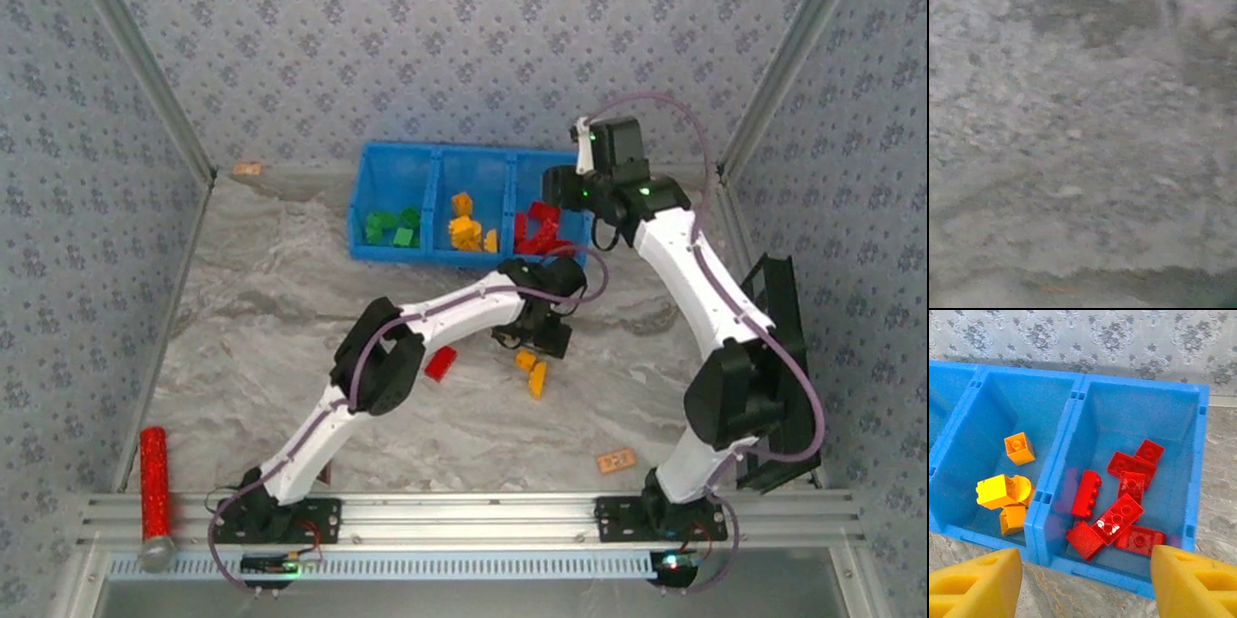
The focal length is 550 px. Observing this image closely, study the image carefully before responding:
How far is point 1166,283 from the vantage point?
0.297ft

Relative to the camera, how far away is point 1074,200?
3.48 inches

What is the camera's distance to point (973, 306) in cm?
9.4

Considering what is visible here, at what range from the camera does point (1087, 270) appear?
0.091m

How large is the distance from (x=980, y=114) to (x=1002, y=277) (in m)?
0.027

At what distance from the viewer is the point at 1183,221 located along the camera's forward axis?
8.8cm

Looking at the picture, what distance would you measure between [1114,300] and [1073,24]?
0.147ft

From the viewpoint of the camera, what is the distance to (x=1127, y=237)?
8.9 centimetres

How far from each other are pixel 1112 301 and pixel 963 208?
0.028 metres

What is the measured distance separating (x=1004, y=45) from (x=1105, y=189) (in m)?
0.026

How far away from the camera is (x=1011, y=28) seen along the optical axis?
0.083 metres

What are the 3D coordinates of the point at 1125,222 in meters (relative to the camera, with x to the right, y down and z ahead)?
(0.007, 0.011, 0.089)

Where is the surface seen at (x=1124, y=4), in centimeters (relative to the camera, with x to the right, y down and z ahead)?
(0.6, -2.2, 8.0)

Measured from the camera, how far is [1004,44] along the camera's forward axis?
83mm

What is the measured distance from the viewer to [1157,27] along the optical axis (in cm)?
8.1

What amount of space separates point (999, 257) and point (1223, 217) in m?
0.037

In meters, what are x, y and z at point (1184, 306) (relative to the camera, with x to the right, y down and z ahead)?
(0.017, 0.026, 0.091)
